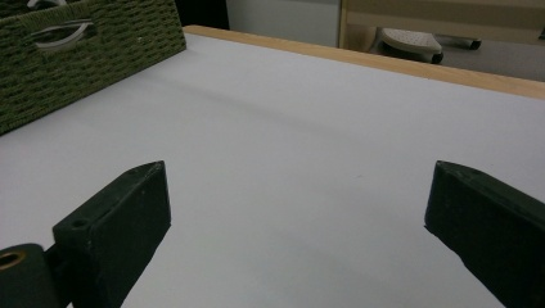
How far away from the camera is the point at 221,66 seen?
1.547ft

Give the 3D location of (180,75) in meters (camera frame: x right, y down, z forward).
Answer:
(-0.150, -0.130, 0.459)

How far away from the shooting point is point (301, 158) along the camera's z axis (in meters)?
0.29

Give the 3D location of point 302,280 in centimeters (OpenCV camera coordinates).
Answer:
(2.1, 8.9, 19.4)

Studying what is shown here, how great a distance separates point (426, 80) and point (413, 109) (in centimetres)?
8.0

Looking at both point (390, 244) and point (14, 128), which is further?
point (14, 128)

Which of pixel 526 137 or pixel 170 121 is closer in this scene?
pixel 526 137

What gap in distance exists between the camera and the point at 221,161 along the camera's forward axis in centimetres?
29.5

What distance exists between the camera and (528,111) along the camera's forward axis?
0.31 m

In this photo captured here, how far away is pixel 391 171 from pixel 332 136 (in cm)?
7.4

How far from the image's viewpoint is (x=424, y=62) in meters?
1.68

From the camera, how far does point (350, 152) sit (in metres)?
0.29

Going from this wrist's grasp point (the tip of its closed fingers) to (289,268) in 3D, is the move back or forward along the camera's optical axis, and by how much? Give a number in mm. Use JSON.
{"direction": "forward", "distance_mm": 89}

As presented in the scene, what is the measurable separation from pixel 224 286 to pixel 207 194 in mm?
91

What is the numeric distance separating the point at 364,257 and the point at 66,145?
0.36 m

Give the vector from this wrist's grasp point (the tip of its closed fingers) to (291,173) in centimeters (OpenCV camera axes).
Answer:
(1.0, 1.3, 16.1)

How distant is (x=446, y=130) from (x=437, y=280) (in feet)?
0.58

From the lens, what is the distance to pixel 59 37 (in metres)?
0.38

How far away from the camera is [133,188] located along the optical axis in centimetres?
7.4

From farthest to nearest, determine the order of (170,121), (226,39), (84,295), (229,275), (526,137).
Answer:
(226,39) > (170,121) > (526,137) > (229,275) > (84,295)

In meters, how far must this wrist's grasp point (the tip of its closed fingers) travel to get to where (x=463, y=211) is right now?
0.06

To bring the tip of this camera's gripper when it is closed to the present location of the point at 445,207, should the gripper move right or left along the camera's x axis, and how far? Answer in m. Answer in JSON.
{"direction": "right", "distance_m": 0.044}

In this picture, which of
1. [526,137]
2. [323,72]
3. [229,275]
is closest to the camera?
[229,275]

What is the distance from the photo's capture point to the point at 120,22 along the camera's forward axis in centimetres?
43.2

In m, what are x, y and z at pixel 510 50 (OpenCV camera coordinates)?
(1.437, -0.621, 1.670)

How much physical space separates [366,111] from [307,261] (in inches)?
8.20

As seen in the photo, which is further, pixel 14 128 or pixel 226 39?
pixel 226 39
